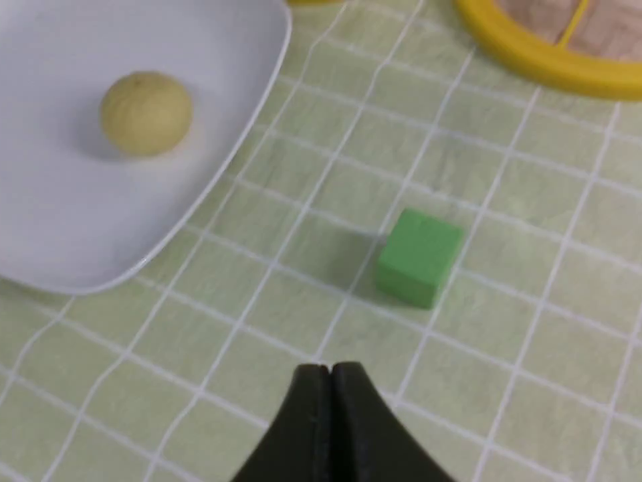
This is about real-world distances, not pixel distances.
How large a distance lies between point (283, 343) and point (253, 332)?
1.9cm

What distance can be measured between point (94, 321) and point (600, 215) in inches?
11.82

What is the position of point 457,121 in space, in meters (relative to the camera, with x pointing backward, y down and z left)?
(-0.396, -0.077, -0.088)

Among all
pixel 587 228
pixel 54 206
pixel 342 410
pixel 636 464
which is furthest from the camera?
pixel 54 206

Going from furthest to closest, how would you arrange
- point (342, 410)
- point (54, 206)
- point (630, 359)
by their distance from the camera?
point (54, 206) > point (630, 359) > point (342, 410)

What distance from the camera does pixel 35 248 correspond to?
0.371 m

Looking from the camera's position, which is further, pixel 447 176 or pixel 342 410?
pixel 447 176

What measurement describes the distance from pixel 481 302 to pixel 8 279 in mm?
273

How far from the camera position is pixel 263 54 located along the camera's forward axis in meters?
0.409

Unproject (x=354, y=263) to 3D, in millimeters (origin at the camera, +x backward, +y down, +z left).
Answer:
(-356, 13, -20)

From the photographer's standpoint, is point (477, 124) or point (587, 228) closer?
point (587, 228)

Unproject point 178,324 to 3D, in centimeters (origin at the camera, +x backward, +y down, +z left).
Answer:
(-34.5, 4.8, 8.2)

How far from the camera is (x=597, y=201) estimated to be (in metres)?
0.364

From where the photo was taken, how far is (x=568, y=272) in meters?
0.346

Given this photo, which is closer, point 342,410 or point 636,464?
point 342,410

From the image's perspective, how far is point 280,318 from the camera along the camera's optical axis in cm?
34.3

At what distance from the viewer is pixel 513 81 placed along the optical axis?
0.406 metres

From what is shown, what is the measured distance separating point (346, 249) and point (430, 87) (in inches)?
5.15

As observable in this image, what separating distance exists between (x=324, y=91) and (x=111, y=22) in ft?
0.560

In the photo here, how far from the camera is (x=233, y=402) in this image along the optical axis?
0.322 metres

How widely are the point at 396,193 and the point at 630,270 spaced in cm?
13.7

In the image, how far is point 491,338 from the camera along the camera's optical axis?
13.04 inches

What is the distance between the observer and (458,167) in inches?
14.99
